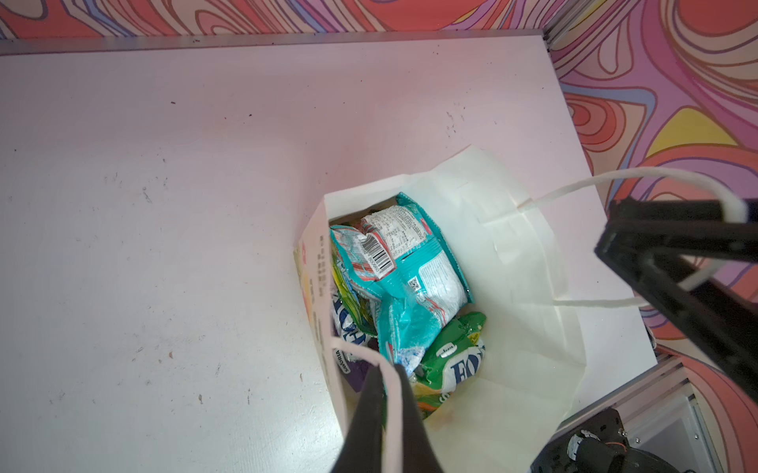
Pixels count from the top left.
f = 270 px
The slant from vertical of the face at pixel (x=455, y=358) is 80 degrees.
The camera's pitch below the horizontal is 73 degrees.
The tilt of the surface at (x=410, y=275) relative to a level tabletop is 5 degrees.
